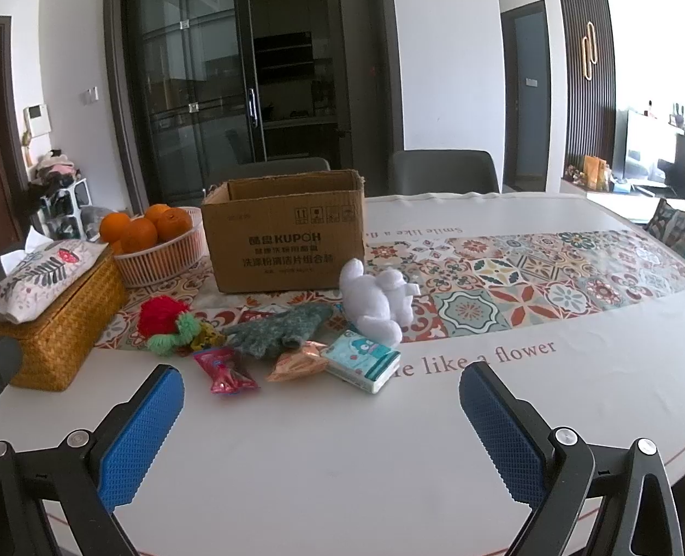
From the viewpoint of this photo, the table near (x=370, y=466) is 26.4 cm away.
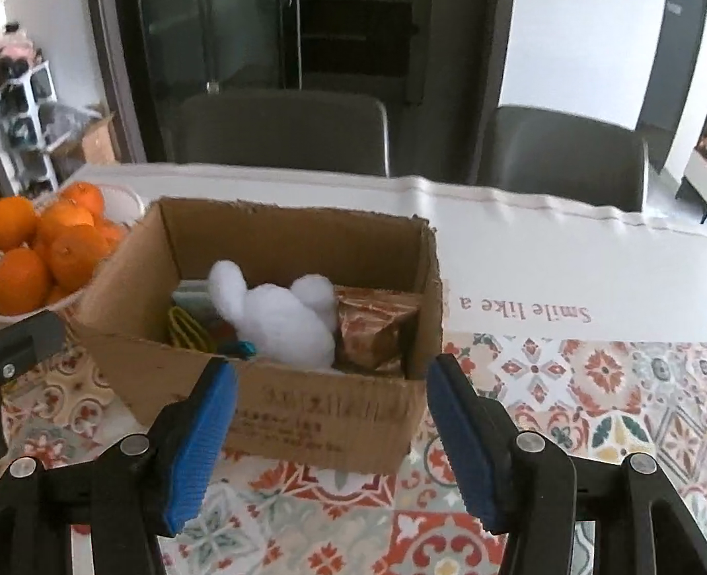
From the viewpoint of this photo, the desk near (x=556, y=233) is 54.6 cm away.
